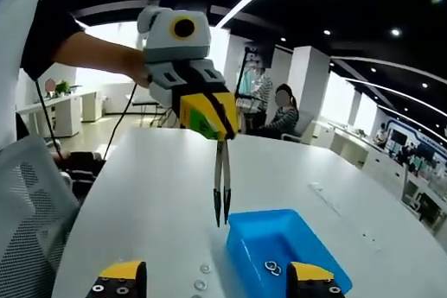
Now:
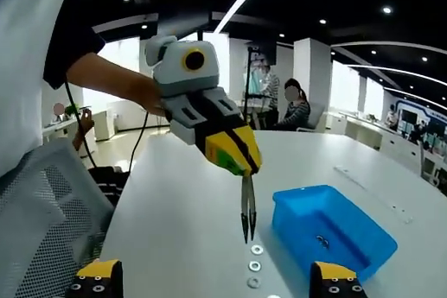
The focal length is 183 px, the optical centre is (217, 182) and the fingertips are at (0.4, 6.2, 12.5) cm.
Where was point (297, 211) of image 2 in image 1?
[253, 234]
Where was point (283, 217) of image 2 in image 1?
[236, 240]
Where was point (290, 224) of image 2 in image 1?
[243, 247]
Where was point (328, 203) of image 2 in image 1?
[289, 227]
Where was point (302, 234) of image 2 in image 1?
[254, 259]
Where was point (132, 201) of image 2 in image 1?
[102, 194]
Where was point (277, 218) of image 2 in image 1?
[231, 239]
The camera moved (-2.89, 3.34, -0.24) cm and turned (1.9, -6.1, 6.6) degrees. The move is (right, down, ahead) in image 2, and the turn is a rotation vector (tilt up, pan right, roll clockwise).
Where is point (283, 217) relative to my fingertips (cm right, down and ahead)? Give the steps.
Same point in image 1: (236, 240)
Lens distortion: small
Corrected for the turn = (236, 240) rotated by (-1.9, 6.1, -6.6) degrees = (263, 244)
Parallax in y = 244 − 217 = 27 px
Pixels from centre = 244 − 182 = 62 px
Depth = (focal length × move down − pixels from centre × move ahead) ÷ parallax = (183 × 3.34 − 62 × (-0.24)) ÷ 27 = (611.22 − (-14.88)) ÷ 27 = 626.1 ÷ 27 = 23.2 cm
Right of the camera ≈ 8.8 cm
Down from the camera ≈ 4.7 cm
From the fingertips = (right, down, depth) − fingertips = (8.8, 4.7, 23.2) − (0.4, 6.2, 12.5) = (8.4, -1.5, 10.7) cm
Would the fingertips close on that exact spot? no
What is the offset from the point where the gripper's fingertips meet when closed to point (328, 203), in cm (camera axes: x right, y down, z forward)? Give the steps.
Same point in image 1: (289, 227)
Lens distortion: noticeable, but triangulation still works here
Corrected for the turn = (289, 227) rotated by (-1.9, 6.1, -6.6) degrees = (319, 226)
Parallax in y = 226 − 203 = 23 px
Pixels from centre = 226 − 182 = 44 px
Depth = (focal length × move down − pixels from centre × move ahead) ÷ parallax = (183 × 3.34 − 44 × (-0.24)) ÷ 23 = (611.22 − (-10.56)) ÷ 23 = 621.78 ÷ 23 = 27.0 cm
Right of the camera ≈ 18.8 cm
Down from the camera ≈ 3.6 cm
From the fingertips = (right, down, depth) − fingertips = (18.8, 3.6, 27.0) − (0.4, 6.2, 12.5) = (18.4, -2.6, 14.5) cm
Would the fingertips close on that exact spot? no
